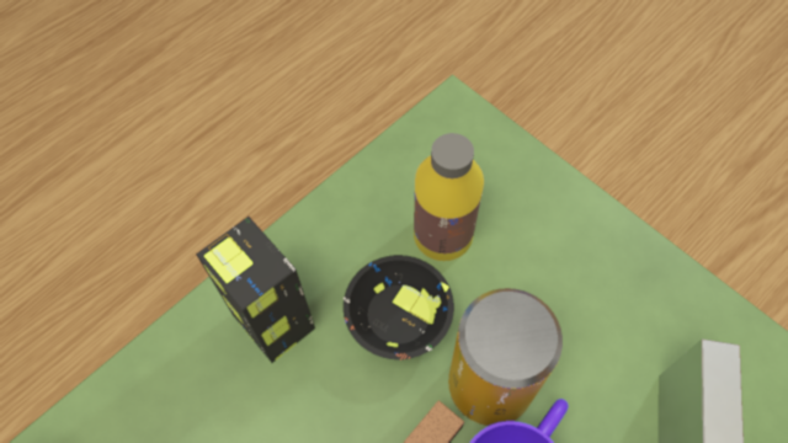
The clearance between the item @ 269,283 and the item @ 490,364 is 0.113 metres.
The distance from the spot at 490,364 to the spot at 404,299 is 0.155 metres.
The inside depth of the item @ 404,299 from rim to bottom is 0.019 metres.
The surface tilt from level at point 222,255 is 0 degrees.
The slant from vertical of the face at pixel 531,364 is 90 degrees.
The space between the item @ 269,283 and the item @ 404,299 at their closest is 0.024 metres.
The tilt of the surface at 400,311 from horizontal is 0 degrees.
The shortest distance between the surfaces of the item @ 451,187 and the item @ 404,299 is 0.015 metres.
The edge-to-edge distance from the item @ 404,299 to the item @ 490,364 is 0.014 metres.
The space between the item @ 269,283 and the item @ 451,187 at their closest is 0.110 metres.
